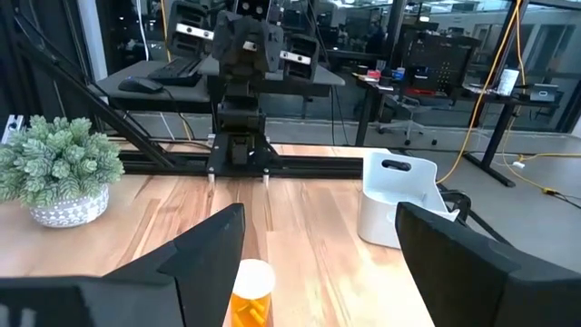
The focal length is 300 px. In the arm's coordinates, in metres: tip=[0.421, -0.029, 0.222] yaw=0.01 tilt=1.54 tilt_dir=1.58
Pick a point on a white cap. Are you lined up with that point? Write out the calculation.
White cap: at (255, 277)
Spot straight below the gripper: below the picture
Error right in the picture ≈ -0.036 m
Error up in the picture ≈ 0.133 m
Picture right, in the arm's axes = (cos(yaw), sin(yaw)) = (cos(0.01), sin(0.01)) = (1.000, 0.010)
Picture up, in the arm's axes = (-sin(yaw), cos(yaw)) = (-0.010, 1.000)
Move = error right · picture right + error up · picture up = -0.036 · (1.000, 0.010) + 0.133 · (-0.010, 1.000) = (-0.037, 0.133) m
Target = tip + move = (0.421, -0.029) + (-0.037, 0.133) = (0.384, 0.104) m
Length of the move = √((-0.037)² + 0.133²) = 0.138 m
Lined up (within 0.02 m)? 0.138 ≥ 0.02, so no
